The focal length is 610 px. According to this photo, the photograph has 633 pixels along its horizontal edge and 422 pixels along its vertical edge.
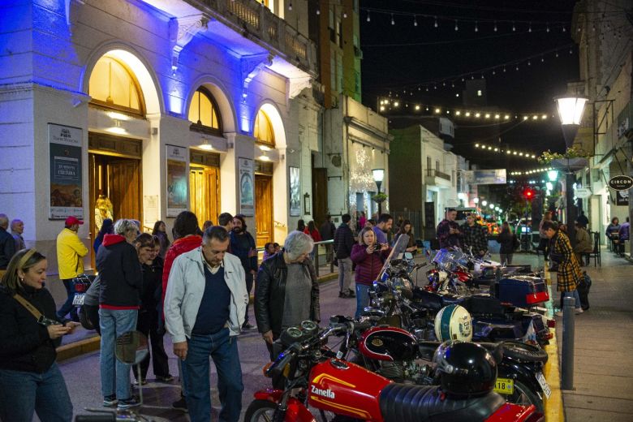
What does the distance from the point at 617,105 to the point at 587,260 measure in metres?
6.17

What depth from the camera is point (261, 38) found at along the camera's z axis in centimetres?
1806

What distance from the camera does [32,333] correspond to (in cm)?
407

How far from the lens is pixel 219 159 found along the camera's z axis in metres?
18.6

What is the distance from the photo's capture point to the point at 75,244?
10.4m

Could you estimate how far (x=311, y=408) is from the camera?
20.4ft

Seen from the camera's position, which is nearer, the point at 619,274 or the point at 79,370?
the point at 79,370

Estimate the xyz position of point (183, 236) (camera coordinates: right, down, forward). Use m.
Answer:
(-1.38, 0.27, 6.34)

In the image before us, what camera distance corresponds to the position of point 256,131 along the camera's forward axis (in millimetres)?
20938

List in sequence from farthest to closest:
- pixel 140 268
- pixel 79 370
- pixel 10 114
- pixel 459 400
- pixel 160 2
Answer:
pixel 160 2, pixel 10 114, pixel 79 370, pixel 140 268, pixel 459 400

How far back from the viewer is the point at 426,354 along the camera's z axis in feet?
18.0

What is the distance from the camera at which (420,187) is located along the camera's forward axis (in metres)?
43.4

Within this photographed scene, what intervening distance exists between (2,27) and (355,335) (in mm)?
9789

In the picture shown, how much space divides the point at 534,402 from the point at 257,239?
641 inches

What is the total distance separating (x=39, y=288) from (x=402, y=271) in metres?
4.81

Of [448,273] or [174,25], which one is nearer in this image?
[448,273]

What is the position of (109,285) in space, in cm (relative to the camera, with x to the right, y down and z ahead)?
(-215, 77, 635)

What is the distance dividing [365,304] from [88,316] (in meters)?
4.25

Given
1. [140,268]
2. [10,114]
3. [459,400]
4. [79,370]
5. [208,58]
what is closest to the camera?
[459,400]

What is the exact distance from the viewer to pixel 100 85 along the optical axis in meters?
13.5

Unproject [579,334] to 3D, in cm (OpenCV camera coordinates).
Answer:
(422, 199, 982)

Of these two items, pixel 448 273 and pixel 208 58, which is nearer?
pixel 448 273

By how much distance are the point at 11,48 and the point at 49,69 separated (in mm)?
729
